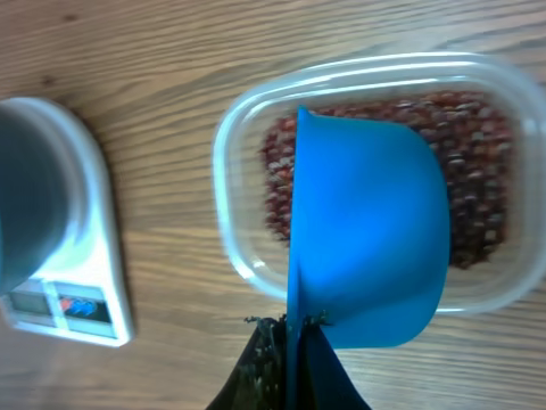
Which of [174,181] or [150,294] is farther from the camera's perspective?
[150,294]

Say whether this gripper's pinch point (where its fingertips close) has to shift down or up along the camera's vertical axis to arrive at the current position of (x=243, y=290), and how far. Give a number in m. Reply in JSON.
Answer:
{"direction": "down", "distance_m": 0.034}

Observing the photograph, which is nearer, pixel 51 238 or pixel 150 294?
pixel 51 238

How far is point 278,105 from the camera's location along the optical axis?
7.51 inches

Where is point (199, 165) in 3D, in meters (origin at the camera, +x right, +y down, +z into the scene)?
(-0.056, -0.030, 0.289)

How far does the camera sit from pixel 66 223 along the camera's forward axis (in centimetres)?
29.7

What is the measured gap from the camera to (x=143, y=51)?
0.289 m

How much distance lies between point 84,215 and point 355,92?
0.241m

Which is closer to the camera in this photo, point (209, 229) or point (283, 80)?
point (283, 80)

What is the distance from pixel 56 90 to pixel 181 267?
190mm

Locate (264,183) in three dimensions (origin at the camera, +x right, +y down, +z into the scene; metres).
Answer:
(-0.005, -0.013, 0.226)

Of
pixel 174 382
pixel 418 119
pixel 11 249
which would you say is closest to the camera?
pixel 418 119

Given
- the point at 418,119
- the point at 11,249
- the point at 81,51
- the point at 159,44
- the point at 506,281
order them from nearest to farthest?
the point at 506,281 → the point at 418,119 → the point at 11,249 → the point at 159,44 → the point at 81,51

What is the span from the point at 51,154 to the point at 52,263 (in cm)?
10.7

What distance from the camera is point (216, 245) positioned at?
0.296 m

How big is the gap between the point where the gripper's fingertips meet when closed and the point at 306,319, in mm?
9

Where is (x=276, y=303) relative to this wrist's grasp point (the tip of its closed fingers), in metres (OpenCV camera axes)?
(-0.003, 0.041, 0.190)

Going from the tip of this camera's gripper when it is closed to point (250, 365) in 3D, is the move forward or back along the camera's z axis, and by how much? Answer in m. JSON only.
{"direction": "back", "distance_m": 0.027}

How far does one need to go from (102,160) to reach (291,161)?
0.189m

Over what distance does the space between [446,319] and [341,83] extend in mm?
170

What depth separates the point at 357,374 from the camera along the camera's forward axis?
0.268 metres

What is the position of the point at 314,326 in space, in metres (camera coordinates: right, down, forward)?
(0.010, 0.028, 0.085)

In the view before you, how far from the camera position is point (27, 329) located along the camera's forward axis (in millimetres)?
388

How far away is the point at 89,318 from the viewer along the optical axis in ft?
1.132

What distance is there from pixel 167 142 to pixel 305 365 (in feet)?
0.842

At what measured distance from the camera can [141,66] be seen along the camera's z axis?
29.3cm

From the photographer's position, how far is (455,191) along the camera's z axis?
0.183m
